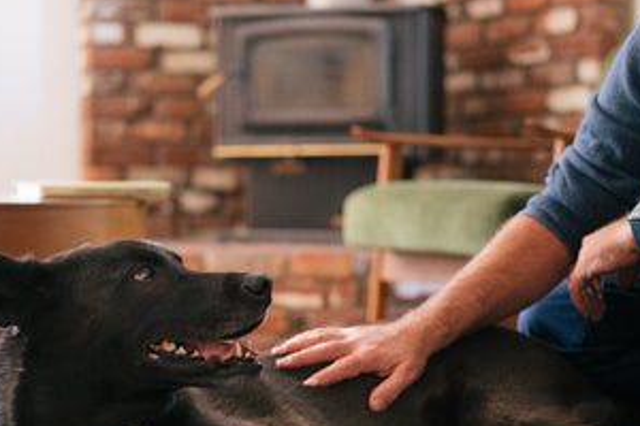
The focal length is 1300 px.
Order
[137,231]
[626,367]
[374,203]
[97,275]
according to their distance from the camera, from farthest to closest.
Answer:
1. [374,203]
2. [137,231]
3. [626,367]
4. [97,275]

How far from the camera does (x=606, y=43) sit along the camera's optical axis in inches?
193

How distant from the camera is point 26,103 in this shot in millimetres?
5732

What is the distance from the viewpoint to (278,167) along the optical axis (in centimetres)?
528

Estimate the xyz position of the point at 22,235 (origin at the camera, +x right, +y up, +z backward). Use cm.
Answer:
(-58, -4, -251)

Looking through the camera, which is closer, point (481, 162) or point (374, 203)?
point (374, 203)

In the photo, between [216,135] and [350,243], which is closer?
[350,243]

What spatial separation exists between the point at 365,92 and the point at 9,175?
5.52 feet

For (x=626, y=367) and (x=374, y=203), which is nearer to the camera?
(x=626, y=367)

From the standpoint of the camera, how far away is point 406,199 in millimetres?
4041

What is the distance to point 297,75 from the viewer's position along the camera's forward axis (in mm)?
5249

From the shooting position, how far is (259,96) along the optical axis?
5.28m

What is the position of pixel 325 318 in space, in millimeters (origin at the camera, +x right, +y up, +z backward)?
(20, -401, -4922)

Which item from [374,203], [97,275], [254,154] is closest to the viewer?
[97,275]

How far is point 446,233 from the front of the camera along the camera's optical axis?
3855 mm

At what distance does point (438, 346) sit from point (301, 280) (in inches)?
119

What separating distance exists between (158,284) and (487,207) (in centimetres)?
213

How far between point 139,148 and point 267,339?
1390 mm

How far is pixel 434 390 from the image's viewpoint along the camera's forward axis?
77.3 inches

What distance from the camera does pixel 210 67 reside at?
230 inches

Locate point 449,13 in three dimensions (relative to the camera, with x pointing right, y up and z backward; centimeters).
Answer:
(56, 87, -566)

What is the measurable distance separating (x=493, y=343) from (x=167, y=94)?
13.0 feet

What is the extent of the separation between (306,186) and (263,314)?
3.55 meters
